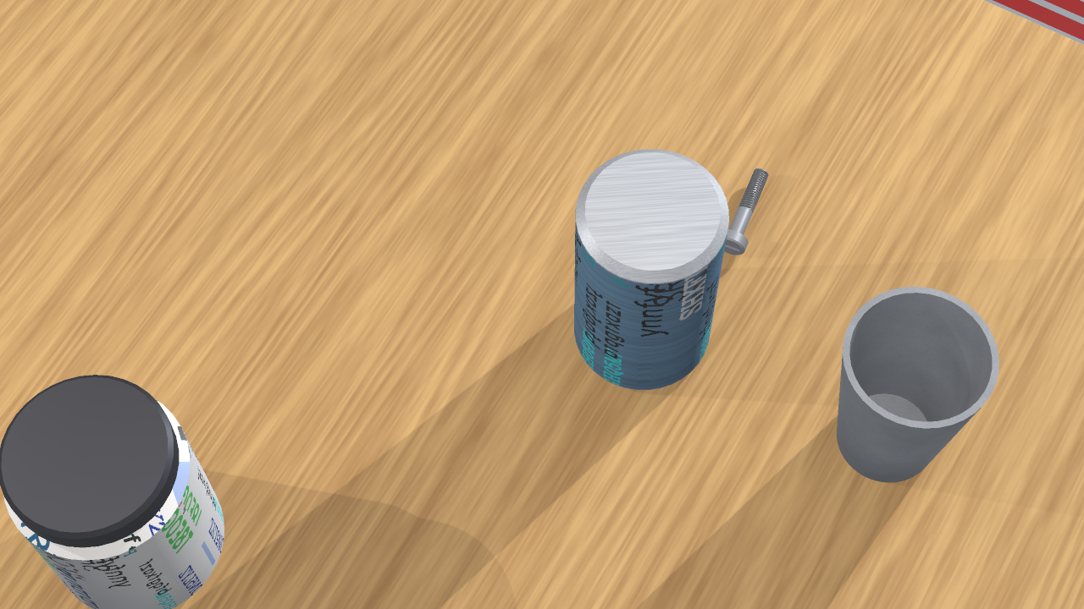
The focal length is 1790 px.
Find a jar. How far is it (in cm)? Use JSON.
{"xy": [111, 494], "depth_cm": 72.2}
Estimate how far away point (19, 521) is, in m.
0.736
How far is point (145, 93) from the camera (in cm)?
93.8
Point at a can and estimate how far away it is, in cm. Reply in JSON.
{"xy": [647, 266], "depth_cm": 75.2}
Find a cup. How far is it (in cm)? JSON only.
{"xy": [911, 379], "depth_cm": 83.7}
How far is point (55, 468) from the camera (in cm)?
72.7
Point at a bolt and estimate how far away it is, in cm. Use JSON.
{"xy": [745, 213], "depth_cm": 88.9}
